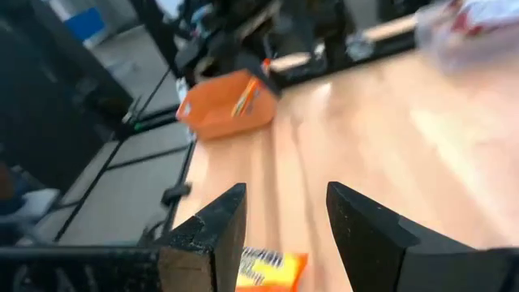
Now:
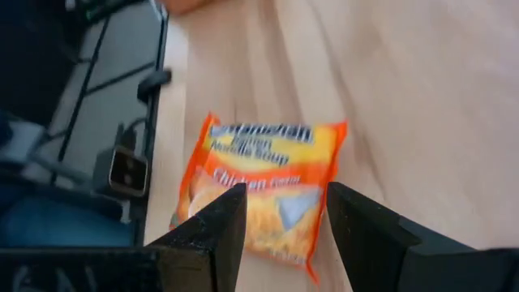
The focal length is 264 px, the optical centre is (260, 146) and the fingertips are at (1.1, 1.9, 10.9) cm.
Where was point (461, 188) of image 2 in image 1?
out of view
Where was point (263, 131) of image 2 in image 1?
[249, 253]
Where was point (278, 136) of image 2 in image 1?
[259, 259]
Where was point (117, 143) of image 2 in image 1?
[141, 242]
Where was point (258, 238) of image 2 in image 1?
out of view
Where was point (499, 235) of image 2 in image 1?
out of view
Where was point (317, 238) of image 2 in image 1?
out of view
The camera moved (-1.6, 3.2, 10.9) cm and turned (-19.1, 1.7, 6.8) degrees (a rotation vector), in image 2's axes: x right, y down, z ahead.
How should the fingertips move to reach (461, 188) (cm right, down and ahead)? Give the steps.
Match in image 1: out of view, so can't triangulate
Depth by eye ≈ 18.1 cm
Right of the camera ≈ 14.0 cm
Down from the camera ≈ 2.9 cm
From the fingertips = (right, down, depth) - fingertips = (14.0, 2.9, 18.1) - (1.1, 1.9, 10.9) = (12.9, 1.0, 7.2) cm
Between the fingers? no
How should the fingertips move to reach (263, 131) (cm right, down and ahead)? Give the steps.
Match in image 1: (249, 253)
Lens distortion: small
With the camera's turn undone = (249, 253) rotated by (19.1, -1.7, -6.8) degrees = (249, 161)
Disparity in y = 161 - 131 = 30 px
Pixels from centre = 161 - 146 = 15 px
Depth = (focal length * move down - pixels from centre * move ahead) / disparity = (264 * 3.2 - 15 * 10.9) / 30 = (844.8 - 163.5) / 30 = 681.3 / 30 = 22.7 cm
Right of the camera = (x - centre x) * depth / focal length = (263 - 260) * 22.7 / 264 = 0.3 cm
Down from the camera = (y - centre y) * depth / focal length = (131 - 146) * 22.7 / 264 = -1.3 cm
From the fingertips = (right, down, depth) - fingertips = (0.3, -1.3, 22.7) - (1.1, 1.9, 10.9) = (-0.8, -3.2, 11.8) cm
Between the fingers? no
